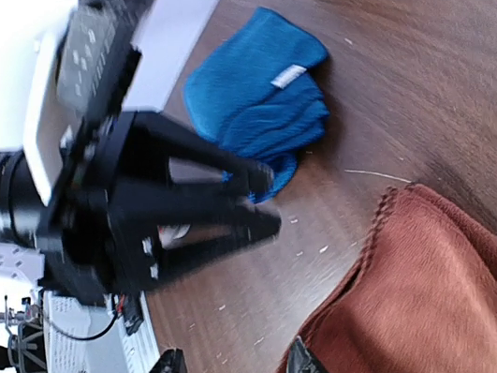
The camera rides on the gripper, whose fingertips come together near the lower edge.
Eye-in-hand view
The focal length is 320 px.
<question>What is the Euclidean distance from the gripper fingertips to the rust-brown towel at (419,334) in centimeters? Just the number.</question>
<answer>9.2</answer>
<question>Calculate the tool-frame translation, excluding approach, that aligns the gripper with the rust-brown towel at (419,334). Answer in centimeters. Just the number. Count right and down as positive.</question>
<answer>8.7, 2.2</answer>
